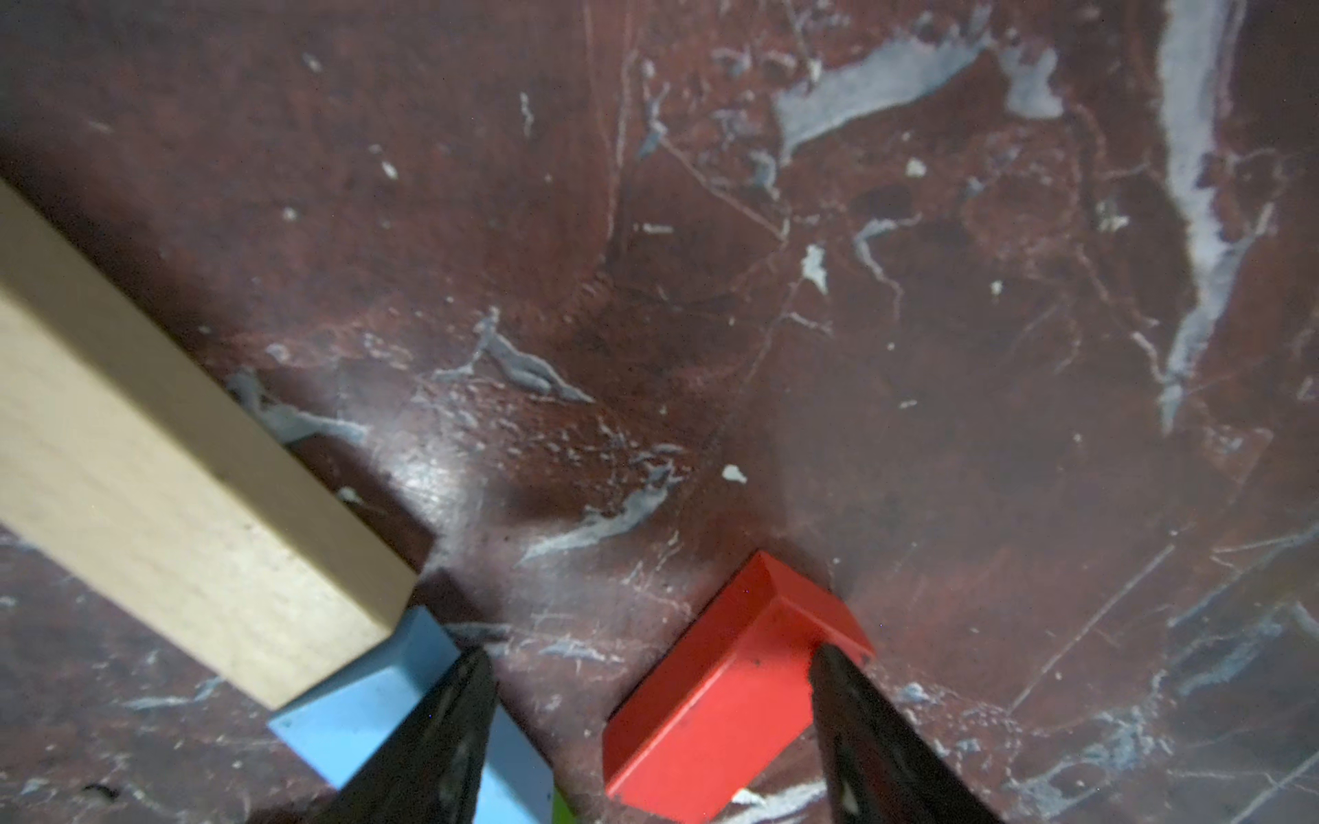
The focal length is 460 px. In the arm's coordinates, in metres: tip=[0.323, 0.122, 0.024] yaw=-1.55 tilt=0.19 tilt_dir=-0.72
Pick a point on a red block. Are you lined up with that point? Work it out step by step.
Red block: pixel (720, 684)
Going straight down, the gripper lands at: (645, 620)
Offset right in the image: about 0.014 m
Offset up in the image: about -0.004 m
Image right, in the arm's axes = (cos(yaw), sin(yaw)) = (cos(-1.55), sin(-1.55)) = (0.021, -1.000)
Image up, in the arm's axes = (-sin(yaw), cos(yaw)) = (1.000, 0.021)
Move = offset right * image right + offset up * image up = 0.014 * (0.021, -1.000) + (-0.004) * (1.000, 0.021) = (-0.004, -0.014) m
Goal = tip + move = (0.323, 0.122) + (-0.004, -0.014) = (0.319, 0.108) m
Distance to move = sqrt((-0.004)^2 + (-0.014)^2) = 0.015 m
Lined up (within 0.02 m)? 0.015 < 0.02, so yes
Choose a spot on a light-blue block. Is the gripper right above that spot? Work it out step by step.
Light-blue block: pixel (356, 708)
Going straight down, the gripper lands at: (645, 620)
Offset right in the image: about -0.057 m
Offset up in the image: about -0.001 m
Image right, in the arm's axes = (cos(yaw), sin(yaw)) = (cos(-1.55), sin(-1.55)) = (0.021, -1.000)
Image up, in the arm's axes = (-sin(yaw), cos(yaw)) = (1.000, 0.021)
Move = offset right * image right + offset up * image up = -0.057 * (0.021, -1.000) + (-0.001) * (1.000, 0.021) = (-0.002, 0.057) m
Goal = tip + move = (0.323, 0.122) + (-0.002, 0.057) = (0.321, 0.179) m
Distance to move = sqrt((-0.002)^2 + 0.057^2) = 0.057 m
Lined up (within 0.02 m)? 0.057 >= 0.02, so no
